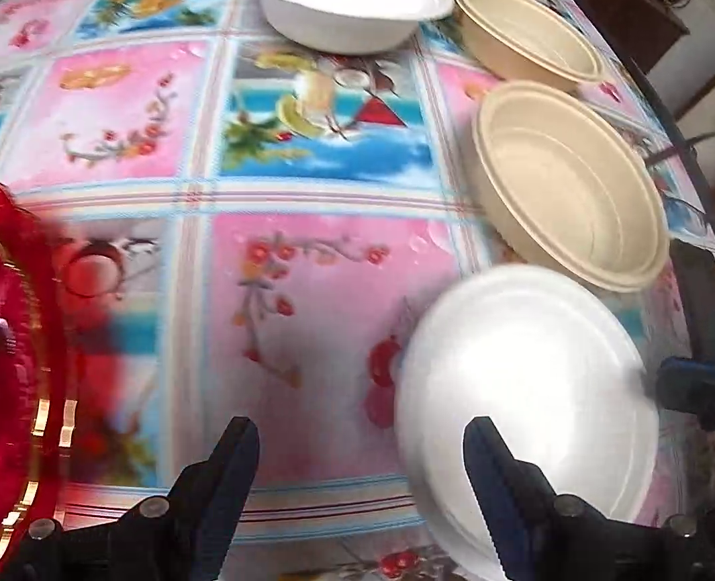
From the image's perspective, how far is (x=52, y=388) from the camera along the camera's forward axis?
116 millimetres

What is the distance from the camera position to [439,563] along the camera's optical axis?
149 millimetres

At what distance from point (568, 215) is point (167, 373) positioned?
259 mm

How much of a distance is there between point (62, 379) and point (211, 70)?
21.1cm

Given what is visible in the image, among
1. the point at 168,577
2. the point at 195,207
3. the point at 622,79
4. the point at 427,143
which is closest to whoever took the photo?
the point at 168,577

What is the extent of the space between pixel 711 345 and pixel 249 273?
34.8cm

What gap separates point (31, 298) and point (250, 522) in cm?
12.7

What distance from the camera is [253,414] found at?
16.2 cm

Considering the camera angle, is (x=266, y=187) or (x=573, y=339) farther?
(x=266, y=187)

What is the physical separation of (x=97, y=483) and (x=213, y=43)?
0.278m

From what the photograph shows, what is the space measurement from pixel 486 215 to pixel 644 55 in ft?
5.537

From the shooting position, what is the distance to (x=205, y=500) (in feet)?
0.245

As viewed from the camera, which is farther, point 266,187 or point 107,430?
point 266,187

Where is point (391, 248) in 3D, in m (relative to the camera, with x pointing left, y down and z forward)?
(-0.017, -0.022, 0.209)

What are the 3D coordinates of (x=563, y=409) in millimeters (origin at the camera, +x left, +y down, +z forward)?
(-98, 55, 173)

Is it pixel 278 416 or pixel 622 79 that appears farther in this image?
pixel 622 79

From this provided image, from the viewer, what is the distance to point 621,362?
6.55 inches

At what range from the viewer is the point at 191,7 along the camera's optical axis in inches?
10.20

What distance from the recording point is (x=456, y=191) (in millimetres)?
235

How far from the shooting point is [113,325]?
16.2cm

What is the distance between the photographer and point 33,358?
0.120 metres

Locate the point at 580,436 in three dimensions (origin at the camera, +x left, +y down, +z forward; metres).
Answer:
(-0.107, 0.069, 0.168)

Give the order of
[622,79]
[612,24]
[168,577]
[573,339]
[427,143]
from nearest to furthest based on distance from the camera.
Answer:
[168,577]
[573,339]
[427,143]
[622,79]
[612,24]
